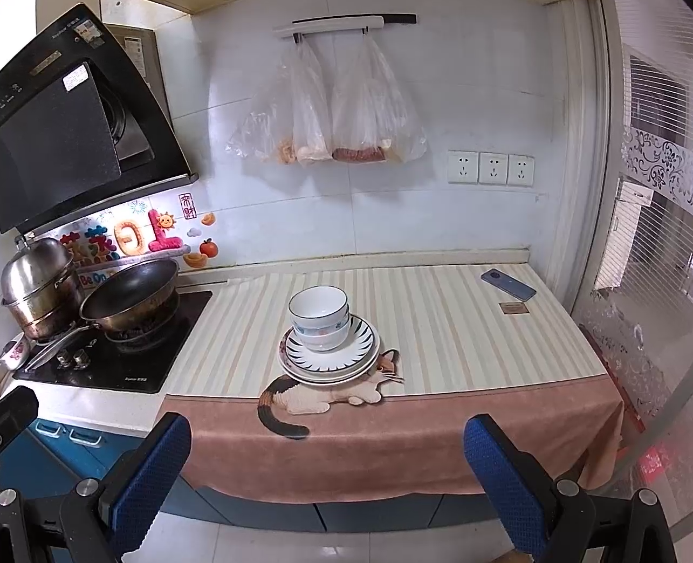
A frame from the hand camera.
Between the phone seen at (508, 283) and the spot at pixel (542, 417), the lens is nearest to the spot at pixel (542, 417).
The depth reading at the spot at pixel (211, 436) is 50.8 cm.
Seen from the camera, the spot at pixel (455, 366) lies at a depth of 61.0 cm.
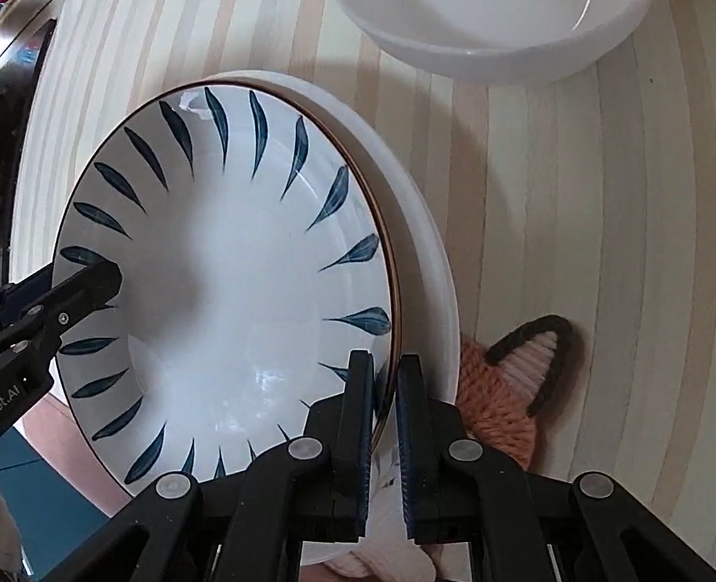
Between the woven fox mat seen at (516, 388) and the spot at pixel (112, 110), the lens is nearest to the woven fox mat seen at (516, 388).
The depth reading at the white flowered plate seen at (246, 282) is 15.9 cm.
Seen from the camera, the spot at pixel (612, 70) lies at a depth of 12.2 cm.
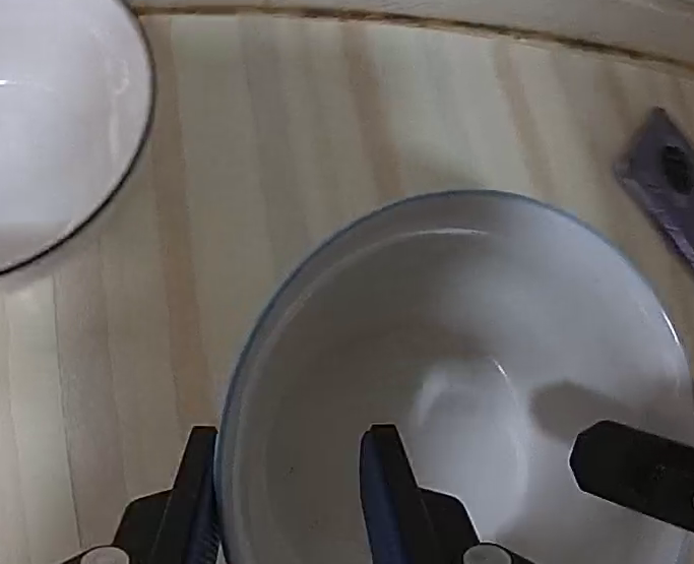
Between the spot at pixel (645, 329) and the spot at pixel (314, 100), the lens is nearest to the spot at pixel (645, 329).
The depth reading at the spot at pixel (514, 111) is 28.5 cm.
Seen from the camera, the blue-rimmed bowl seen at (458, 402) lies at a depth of 16.6 cm.
